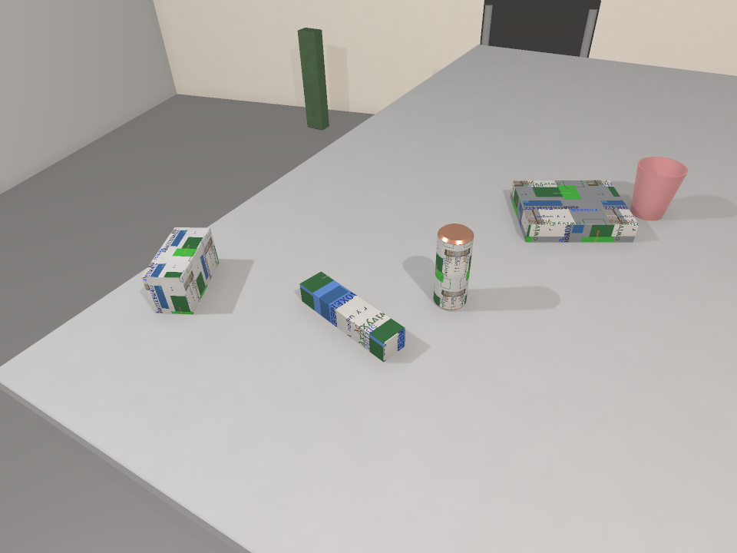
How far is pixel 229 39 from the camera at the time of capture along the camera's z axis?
11.045ft

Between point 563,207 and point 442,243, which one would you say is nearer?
point 442,243

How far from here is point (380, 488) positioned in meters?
0.600

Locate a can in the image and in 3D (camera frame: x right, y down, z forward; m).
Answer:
(452, 266), at (0.124, -0.015, 0.774)

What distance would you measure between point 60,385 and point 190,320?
19.7 centimetres

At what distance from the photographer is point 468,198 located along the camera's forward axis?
1.105 metres

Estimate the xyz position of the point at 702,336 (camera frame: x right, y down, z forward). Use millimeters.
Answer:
(494, 88, 774)

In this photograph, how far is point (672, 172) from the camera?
100.6 centimetres

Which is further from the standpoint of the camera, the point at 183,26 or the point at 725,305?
the point at 183,26

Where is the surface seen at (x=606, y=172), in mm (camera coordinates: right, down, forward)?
(535, -234, 1179)

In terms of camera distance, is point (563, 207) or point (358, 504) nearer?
point (358, 504)

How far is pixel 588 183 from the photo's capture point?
41.77 inches

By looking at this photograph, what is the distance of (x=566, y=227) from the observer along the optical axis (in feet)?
3.115

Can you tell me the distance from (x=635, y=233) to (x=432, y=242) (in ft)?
1.202

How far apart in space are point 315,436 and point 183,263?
14.05 inches

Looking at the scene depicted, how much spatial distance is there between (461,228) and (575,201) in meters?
0.355

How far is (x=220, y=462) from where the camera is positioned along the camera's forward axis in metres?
0.631

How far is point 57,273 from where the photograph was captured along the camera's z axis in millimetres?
2110
